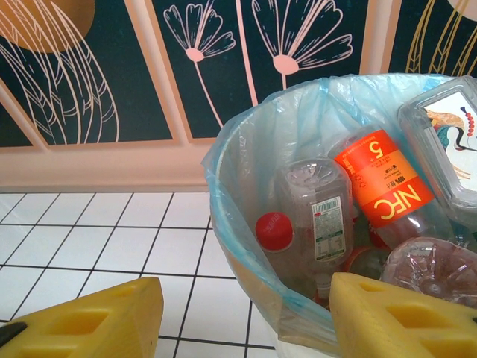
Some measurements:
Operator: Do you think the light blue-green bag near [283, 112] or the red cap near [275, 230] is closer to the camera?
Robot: the red cap
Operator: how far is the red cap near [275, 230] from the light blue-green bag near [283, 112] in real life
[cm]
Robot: 11.9 cm
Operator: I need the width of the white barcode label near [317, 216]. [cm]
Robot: 2.6 cm
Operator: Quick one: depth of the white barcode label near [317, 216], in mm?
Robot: 249 mm
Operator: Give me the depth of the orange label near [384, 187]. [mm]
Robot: 252 mm
